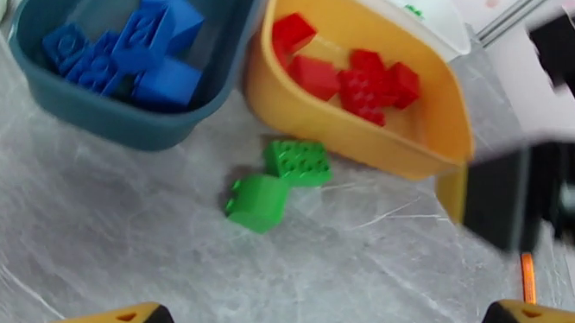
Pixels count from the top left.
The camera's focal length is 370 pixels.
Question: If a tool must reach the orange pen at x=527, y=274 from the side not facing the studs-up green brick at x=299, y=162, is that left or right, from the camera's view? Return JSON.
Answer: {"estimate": "right"}

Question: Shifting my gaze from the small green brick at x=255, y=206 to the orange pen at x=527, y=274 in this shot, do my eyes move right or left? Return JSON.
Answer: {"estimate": "right"}

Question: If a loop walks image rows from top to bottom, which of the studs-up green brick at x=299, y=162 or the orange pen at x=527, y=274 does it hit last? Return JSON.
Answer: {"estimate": "the orange pen"}

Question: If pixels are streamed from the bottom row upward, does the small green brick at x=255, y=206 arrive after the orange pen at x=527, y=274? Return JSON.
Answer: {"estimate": "yes"}

